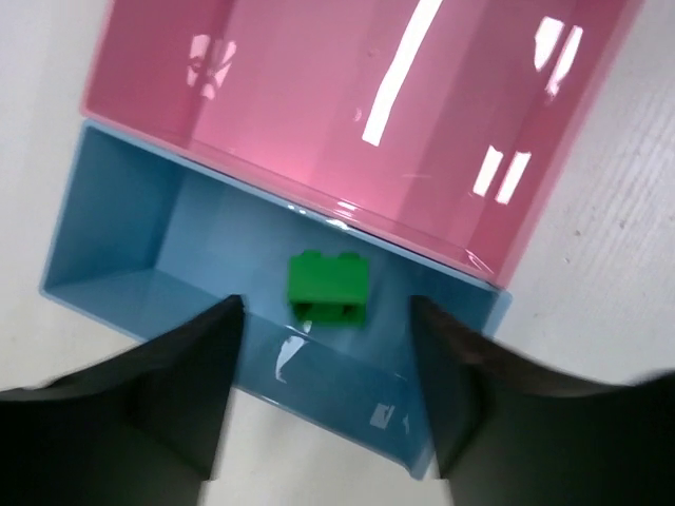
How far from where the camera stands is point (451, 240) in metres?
0.20

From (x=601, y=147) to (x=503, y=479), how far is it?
0.18m

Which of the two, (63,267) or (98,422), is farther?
(63,267)

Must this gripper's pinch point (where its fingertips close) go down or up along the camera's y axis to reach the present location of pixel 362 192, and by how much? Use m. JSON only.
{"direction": "up", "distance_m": 0.050}

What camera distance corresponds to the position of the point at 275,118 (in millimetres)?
210

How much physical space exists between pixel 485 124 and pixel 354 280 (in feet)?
0.32

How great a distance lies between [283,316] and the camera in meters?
0.22

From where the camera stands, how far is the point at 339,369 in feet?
0.65

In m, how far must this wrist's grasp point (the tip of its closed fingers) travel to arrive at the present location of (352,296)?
0.04

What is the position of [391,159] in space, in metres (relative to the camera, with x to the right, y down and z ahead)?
(0.025, -0.049, 0.203)

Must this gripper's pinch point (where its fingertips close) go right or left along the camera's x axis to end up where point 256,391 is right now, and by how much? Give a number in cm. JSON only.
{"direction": "left", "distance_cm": 2.6}

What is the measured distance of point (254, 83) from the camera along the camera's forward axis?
0.21 metres

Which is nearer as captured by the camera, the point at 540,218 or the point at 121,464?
the point at 121,464

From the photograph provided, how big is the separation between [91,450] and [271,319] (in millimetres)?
163

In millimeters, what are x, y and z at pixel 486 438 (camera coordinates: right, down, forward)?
(25, 31, 71)

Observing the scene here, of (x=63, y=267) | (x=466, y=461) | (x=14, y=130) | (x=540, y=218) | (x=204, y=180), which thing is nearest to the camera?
(x=466, y=461)

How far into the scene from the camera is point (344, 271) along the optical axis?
0.616ft

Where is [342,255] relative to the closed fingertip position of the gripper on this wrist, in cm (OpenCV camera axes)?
(0.7, -1.8, 5.3)

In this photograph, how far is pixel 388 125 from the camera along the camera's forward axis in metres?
0.20

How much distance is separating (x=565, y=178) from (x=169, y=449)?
19.5cm

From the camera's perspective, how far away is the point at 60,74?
230 millimetres

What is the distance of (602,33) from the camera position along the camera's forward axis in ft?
0.56

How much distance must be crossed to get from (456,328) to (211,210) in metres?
0.16

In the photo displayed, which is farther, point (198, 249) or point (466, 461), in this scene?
point (198, 249)

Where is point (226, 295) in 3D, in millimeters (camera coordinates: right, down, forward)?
(-63, 20, 226)

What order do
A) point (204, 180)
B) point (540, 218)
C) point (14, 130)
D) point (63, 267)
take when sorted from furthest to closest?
point (14, 130) > point (204, 180) > point (540, 218) > point (63, 267)

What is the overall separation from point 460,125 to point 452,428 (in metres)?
0.15
